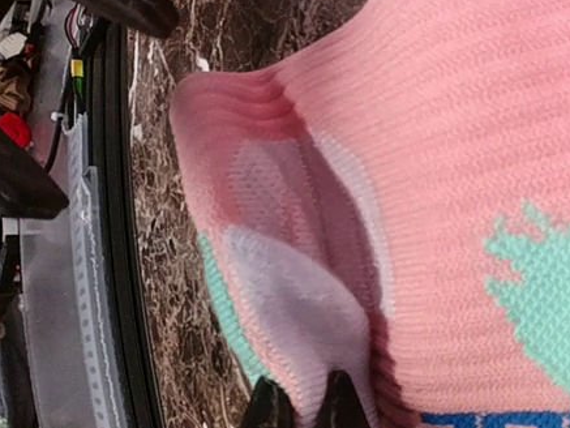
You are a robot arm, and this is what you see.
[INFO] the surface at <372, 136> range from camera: 3.4 inches
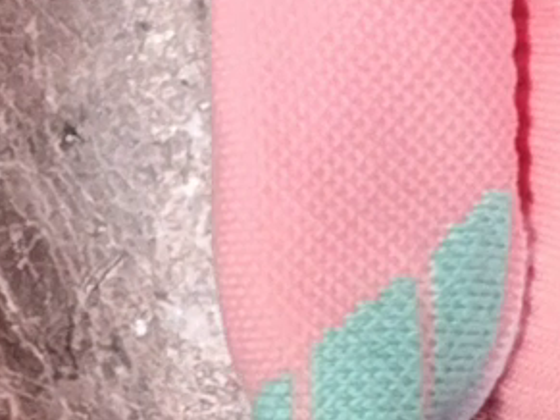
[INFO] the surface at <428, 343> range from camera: 2.6 inches
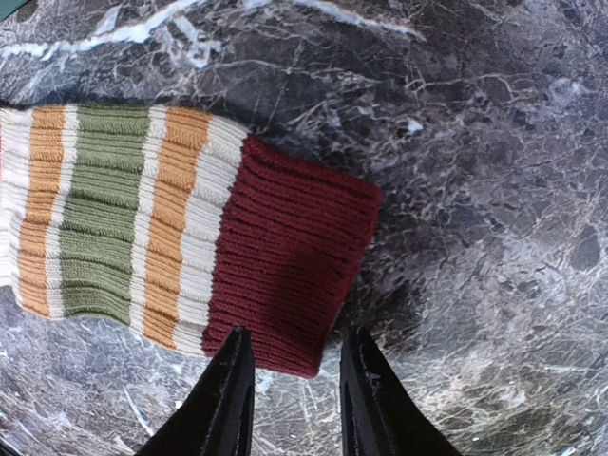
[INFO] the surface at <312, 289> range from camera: 3.8 inches
